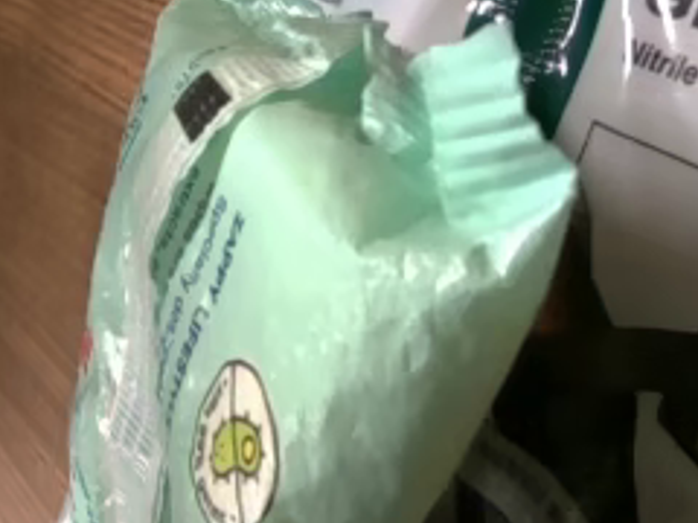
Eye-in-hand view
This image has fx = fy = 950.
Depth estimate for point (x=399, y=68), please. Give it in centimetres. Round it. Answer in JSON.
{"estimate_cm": 9}
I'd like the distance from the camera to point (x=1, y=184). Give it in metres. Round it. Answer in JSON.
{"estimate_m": 0.27}
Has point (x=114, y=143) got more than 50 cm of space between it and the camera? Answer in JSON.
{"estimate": false}
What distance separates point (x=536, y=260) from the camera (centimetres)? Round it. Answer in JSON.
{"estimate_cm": 7}
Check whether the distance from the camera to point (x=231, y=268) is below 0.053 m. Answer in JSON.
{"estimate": false}
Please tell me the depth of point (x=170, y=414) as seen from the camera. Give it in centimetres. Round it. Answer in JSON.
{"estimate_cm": 9}
